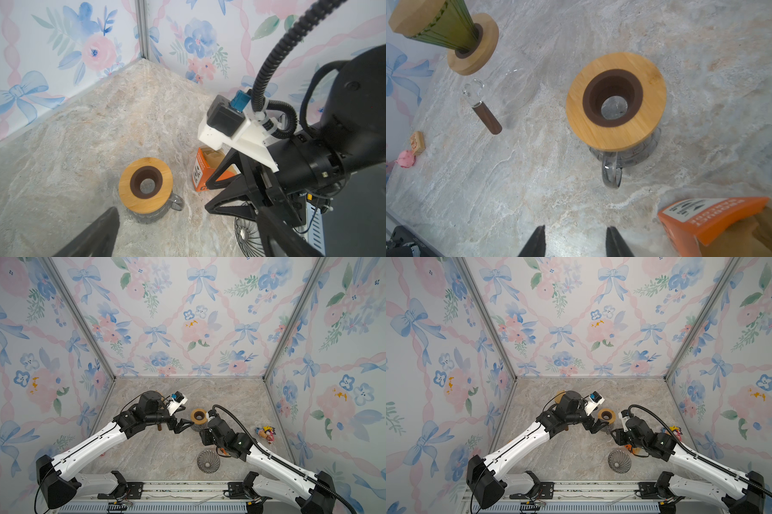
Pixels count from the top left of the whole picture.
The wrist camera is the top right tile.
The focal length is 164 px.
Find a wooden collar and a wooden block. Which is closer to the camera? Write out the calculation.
Wooden collar: pixel (617, 138), depth: about 15.5 cm
Wooden block: pixel (417, 146), depth: about 43.5 cm
Comparison: 15.5 < 43.5
Closer: wooden collar
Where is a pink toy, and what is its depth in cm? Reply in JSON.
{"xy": [405, 159], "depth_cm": 42.7}
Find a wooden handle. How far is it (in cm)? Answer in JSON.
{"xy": [487, 117], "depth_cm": 28.9}
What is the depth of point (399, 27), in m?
0.184
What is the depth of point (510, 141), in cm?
34.3
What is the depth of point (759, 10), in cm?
23.3
